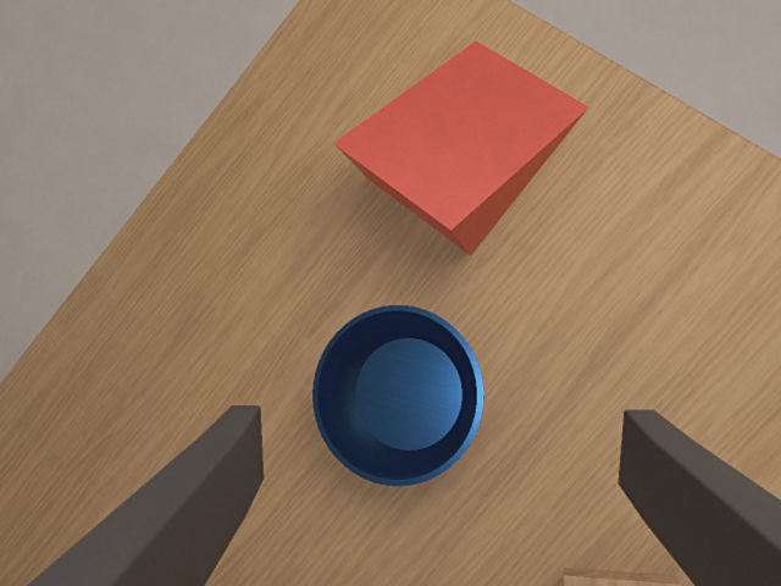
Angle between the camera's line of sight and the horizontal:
70°
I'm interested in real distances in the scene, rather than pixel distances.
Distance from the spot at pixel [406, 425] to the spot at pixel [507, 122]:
7.7 inches
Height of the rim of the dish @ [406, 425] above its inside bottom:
1.1 inches
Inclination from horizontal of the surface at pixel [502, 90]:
28°
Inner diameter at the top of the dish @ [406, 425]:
3.8 inches
